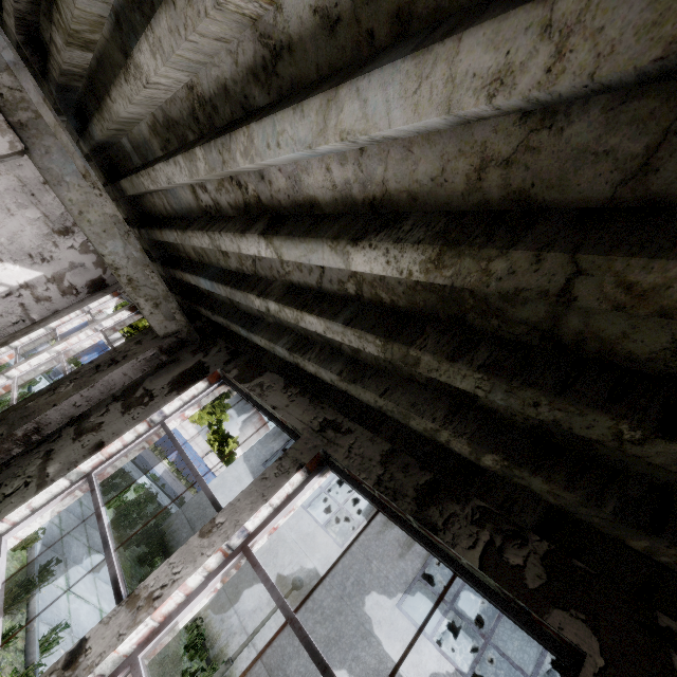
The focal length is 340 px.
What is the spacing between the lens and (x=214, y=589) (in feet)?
7.38

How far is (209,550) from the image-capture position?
86.6 inches

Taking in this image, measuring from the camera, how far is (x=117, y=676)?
189cm

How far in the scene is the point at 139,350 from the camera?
4508mm

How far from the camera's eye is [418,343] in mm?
1587

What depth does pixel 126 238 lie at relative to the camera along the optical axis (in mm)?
3941

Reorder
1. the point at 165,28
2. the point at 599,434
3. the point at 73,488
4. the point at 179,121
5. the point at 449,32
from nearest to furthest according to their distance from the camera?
the point at 449,32 → the point at 599,434 → the point at 165,28 → the point at 179,121 → the point at 73,488

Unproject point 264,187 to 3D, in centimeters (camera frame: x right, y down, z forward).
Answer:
(-44, -90, 202)

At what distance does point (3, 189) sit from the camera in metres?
7.46

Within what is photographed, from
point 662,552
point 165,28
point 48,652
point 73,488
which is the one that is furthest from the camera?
point 48,652

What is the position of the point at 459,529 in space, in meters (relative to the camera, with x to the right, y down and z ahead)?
(0.67, 1.06, 1.87)

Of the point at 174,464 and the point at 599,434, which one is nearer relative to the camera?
the point at 599,434

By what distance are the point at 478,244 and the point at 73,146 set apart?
13.9 ft

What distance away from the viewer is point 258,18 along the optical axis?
135 cm

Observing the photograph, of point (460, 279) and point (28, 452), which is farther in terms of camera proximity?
point (28, 452)

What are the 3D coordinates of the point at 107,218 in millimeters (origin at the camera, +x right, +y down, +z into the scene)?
(-2601, -1351, 3809)

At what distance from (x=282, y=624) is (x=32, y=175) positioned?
13.8 meters

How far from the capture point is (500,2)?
753 mm

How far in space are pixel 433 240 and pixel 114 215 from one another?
3.99 meters

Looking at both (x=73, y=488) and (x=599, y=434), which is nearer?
(x=599, y=434)

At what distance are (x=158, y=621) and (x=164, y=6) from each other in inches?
126

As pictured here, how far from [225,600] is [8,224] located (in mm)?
12538

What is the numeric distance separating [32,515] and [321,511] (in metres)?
20.5
